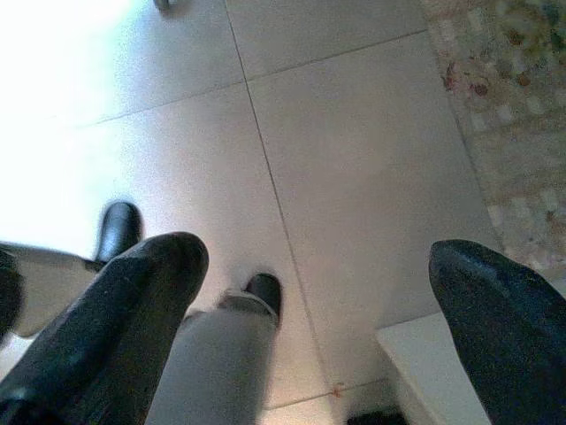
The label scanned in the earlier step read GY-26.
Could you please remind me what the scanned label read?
GY-26
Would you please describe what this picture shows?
Looking down between two dark gripper fingers, the picture shows a pale tiled floor with a person's legs and dark shoes, a patterned mat or cloth at the upper right, and a white flat-topped object at the lower right.
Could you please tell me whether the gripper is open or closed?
The gripper is open.
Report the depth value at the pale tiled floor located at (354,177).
0.625 meters.
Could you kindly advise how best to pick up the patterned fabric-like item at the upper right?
Pinch it gently by an edge.
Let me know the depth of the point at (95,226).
0.632 meters.
